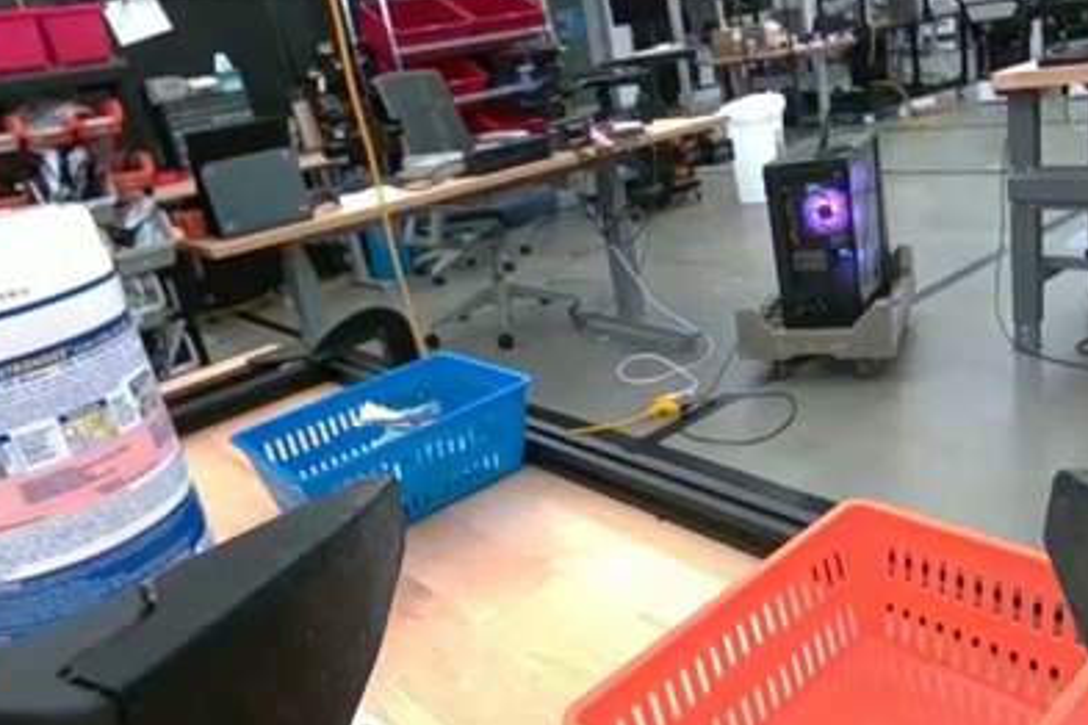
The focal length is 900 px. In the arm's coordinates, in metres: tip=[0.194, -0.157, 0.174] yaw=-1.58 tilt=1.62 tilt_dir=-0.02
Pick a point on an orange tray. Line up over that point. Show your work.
Orange tray: at (837, 665)
Spot straight below the gripper: below the picture
Error right in the picture ~ 0.036 m
Error up in the picture ~ 0.190 m
Picture right, in the arm's axes = (cos(yaw), sin(yaw)) = (cos(-1.58), sin(-1.58)) = (-0.009, -1.000)
Picture up, in the arm's axes = (-sin(yaw), cos(yaw)) = (1.000, -0.009)
Move = error right * picture right + error up * picture up = 0.036 * (-0.009, -1.000) + 0.190 * (1.000, -0.009) = (0.190, -0.038) m
New position = tip + move = (0.194, -0.157) + (0.190, -0.038) = (0.384, -0.195) m
Distance to move = sqrt(0.190**2 + (-0.038)**2) = 0.194 m
Lined up to begin with (within 0.02 m)? 0.194 >= 0.02, so no
